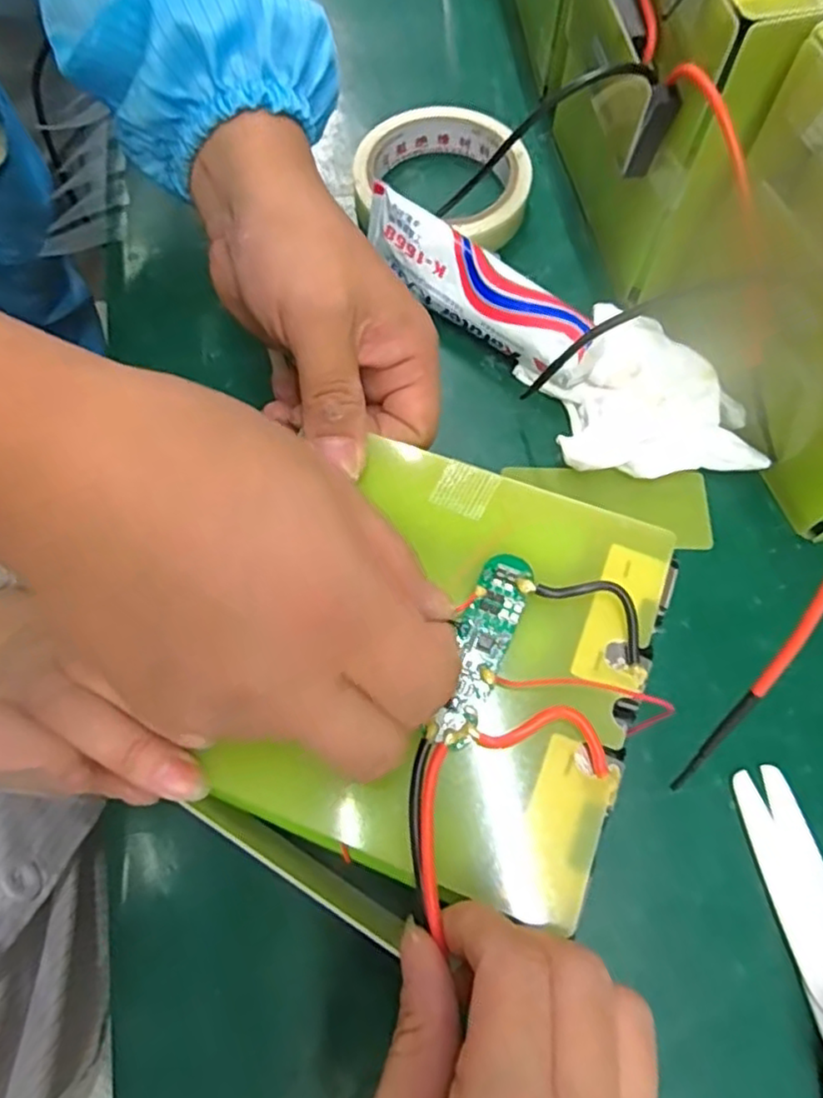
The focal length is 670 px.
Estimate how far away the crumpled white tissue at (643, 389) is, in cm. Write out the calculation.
Edge pixels: (564, 459), (770, 461)
Actual span: about 9.9 cm
Span in the image = sqrt((770 - 564)^2 + (461 - 459)^2) = 206 px
Distance = focal length * actual span / span in the image = 670 * 9.9 / 206 = 32.2 cm
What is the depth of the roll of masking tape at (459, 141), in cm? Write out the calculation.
Edge pixels: (352, 178), (533, 178)
Actual span: about 10.4 cm
Span in the image = 533 - 352 = 181 px
Distance = focal length * actual span / span in the image = 670 * 10.4 / 181 = 38.5 cm
